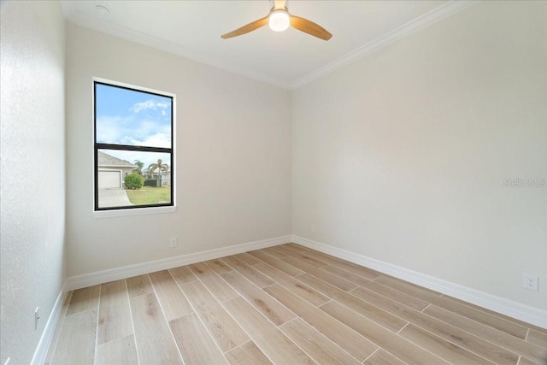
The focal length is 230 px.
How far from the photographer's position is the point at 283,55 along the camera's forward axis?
10.7 feet

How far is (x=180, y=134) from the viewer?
307 centimetres

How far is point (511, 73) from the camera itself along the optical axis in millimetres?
2006

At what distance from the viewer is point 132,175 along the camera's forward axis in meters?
2.86

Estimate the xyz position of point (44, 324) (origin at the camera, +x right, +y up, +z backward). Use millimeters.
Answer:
(-1602, -994, -1599)

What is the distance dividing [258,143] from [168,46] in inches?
70.7

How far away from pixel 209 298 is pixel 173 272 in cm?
89

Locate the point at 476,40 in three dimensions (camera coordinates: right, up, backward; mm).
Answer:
(1940, 1356, -2180)

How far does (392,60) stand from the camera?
281 cm

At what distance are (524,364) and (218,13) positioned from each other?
382cm

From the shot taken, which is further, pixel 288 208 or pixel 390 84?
pixel 288 208

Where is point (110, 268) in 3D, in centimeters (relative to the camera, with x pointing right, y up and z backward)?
(-187, -99, -262)

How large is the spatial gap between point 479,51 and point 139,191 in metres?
3.98

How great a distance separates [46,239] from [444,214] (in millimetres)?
3505

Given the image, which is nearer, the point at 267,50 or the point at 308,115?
the point at 267,50

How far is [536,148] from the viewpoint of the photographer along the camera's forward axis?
190 cm

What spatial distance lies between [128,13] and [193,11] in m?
0.69

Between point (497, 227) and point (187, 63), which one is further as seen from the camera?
point (187, 63)

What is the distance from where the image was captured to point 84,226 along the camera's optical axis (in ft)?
8.13

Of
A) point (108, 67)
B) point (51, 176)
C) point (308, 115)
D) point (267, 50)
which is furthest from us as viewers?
point (308, 115)

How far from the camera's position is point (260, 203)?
389 cm

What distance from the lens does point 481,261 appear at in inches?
85.4

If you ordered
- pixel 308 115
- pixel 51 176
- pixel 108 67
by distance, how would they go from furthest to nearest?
pixel 308 115, pixel 108 67, pixel 51 176
